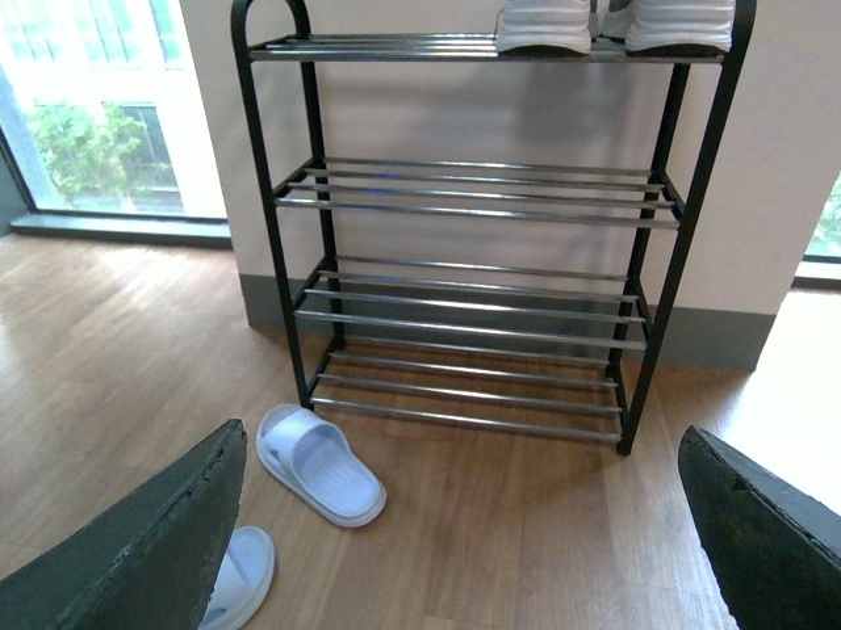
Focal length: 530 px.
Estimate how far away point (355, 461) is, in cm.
74.1
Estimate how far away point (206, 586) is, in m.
0.085
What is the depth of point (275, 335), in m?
1.049
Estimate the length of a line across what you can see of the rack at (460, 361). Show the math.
Physical span: about 48.6 cm
Opposite edges: (267, 227), (695, 227)
Span in pixels = 695 - 267 = 428 px
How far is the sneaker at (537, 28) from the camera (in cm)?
46.7
